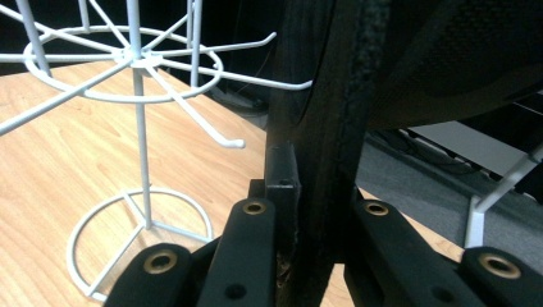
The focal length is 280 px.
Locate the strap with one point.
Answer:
[327, 128]

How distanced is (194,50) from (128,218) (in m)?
0.237

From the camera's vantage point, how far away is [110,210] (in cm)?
30.7

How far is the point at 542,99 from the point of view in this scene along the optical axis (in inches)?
47.47

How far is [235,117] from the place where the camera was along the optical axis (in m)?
0.522

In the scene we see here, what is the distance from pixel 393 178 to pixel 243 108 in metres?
0.972

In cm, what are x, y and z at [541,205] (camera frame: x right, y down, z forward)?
(165.8, 32.1, 170.1)

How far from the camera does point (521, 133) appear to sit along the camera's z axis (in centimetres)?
128.7

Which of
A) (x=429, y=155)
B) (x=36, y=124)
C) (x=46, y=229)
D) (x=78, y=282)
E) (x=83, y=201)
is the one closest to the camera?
(x=78, y=282)

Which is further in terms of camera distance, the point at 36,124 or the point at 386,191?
the point at 386,191

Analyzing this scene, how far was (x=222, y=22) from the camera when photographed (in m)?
1.422

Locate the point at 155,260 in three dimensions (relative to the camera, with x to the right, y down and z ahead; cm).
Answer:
(-2.5, 2.3, 5.9)

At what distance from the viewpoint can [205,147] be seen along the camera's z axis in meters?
0.432

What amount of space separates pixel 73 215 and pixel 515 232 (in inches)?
75.29

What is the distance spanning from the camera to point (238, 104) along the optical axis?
5.748 feet

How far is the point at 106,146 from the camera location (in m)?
0.382

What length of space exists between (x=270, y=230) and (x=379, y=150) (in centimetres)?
182.0

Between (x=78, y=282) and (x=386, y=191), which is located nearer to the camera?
(x=78, y=282)
